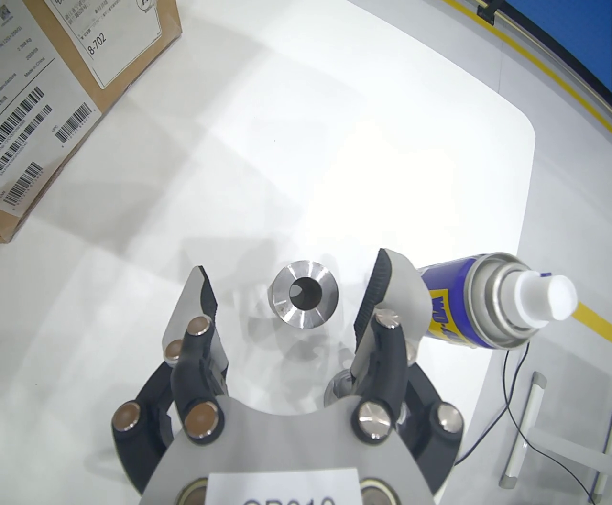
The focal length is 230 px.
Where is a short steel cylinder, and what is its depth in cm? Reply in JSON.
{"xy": [302, 294], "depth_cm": 13.5}
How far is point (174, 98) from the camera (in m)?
0.189
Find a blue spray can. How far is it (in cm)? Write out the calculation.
Position in the image: (477, 306)
Endpoints: (493, 253), (505, 349)
Span in pixels = √((505 - 493)² + (349 - 253)²) = 97 px
Actual span ≈ 4.3 cm
Distance from the camera = focal length · actual span / span in pixels = 230 · 4.3 / 97 = 10.2 cm
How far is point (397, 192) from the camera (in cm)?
20.5
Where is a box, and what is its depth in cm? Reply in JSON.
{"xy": [72, 95], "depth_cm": 14.0}
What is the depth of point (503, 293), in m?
0.090
